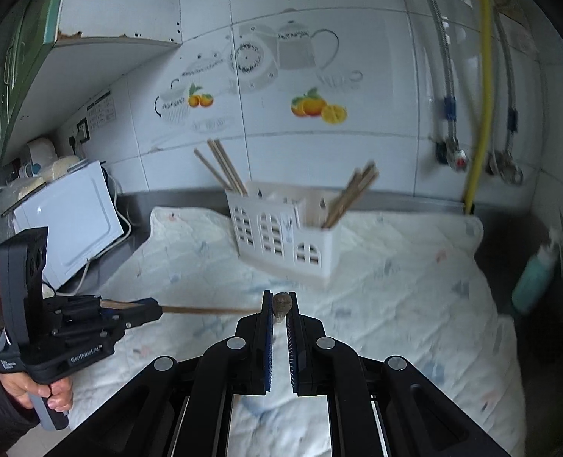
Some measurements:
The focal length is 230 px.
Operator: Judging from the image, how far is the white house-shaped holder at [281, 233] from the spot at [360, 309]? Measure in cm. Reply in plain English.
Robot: I get 16.7 cm.
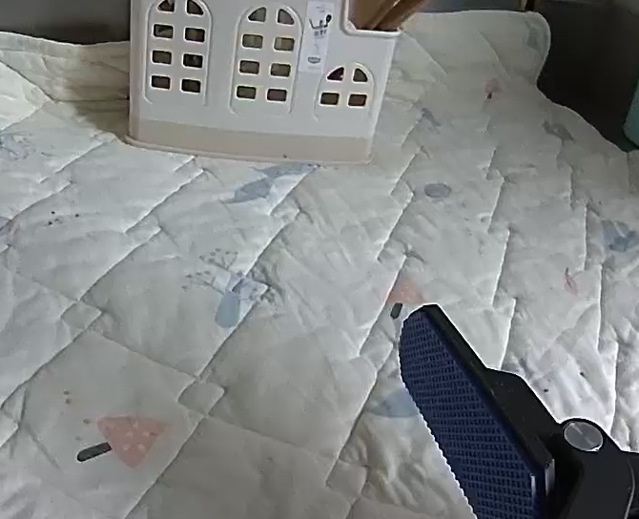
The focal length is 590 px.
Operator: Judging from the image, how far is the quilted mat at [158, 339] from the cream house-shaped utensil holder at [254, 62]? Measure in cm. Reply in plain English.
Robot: I get 20.9 cm.
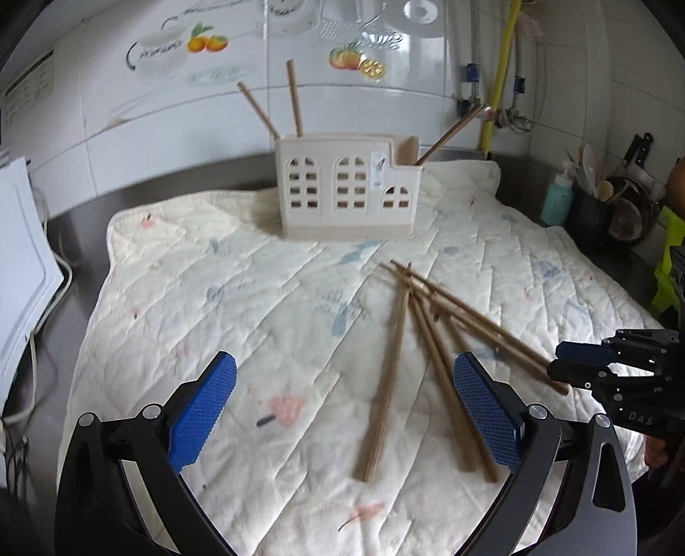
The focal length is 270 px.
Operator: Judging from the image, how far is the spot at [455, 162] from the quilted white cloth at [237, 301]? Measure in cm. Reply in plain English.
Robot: I get 47.0 cm.
